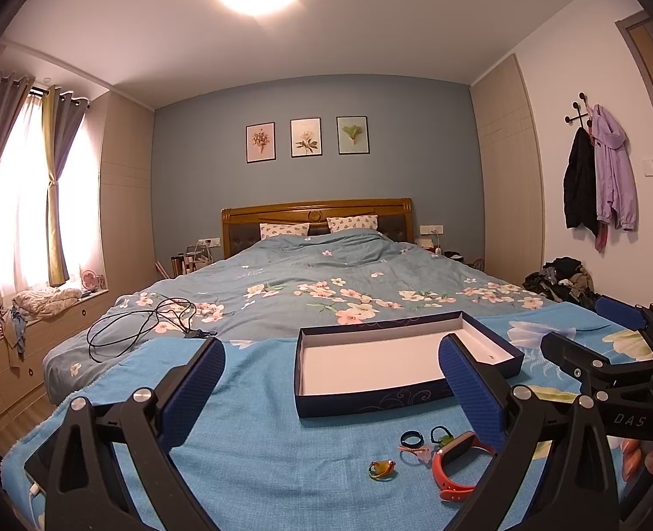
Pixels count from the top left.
Which object, point 438,397 or the orange wristband at 452,464, has more distance to the camera? Use a full sentence.
Between the orange wristband at 452,464 and point 438,397, the one that lies farther from the camera is point 438,397.

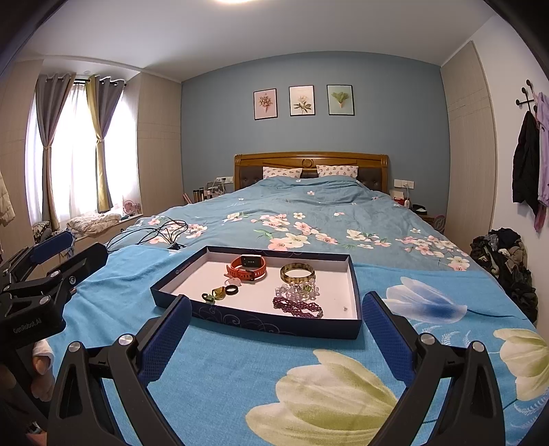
Which object, the shallow dark blue box at 275,326 or point 145,164, has more distance to the camera? Use a full sentence.
Between point 145,164 and the shallow dark blue box at 275,326, the one that lies farther from the camera is point 145,164.

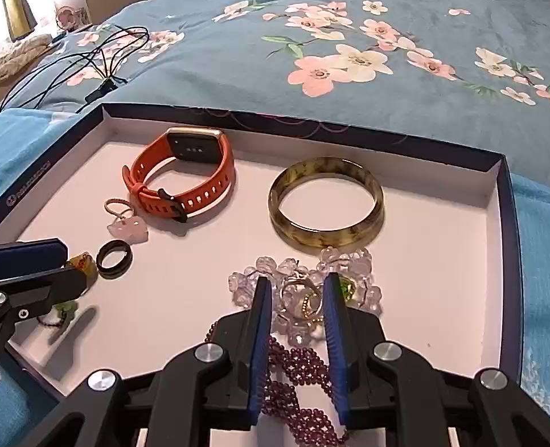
Which object, point 389,89 or point 484,12, has more distance to the camera? Use a full sentence.
Between point 484,12 and point 389,89, the one that lies farther from the camera is point 484,12.

